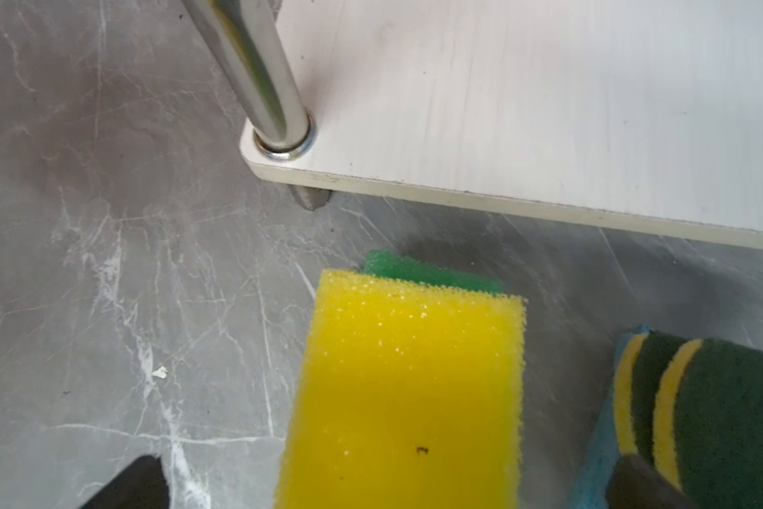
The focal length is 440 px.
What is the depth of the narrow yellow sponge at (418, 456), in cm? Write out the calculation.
Physical size ≈ 6.7 cm
Edge pixels: (285, 450), (518, 461)
Size in pixels = √((518 - 285)² + (461 - 450)²) = 233 px
Depth = focal length × physical size / size in pixels = 440 × 6.7 / 233 = 12.7 cm
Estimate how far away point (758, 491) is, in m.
0.143
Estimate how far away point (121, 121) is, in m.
0.299
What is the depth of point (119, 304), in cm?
25.6
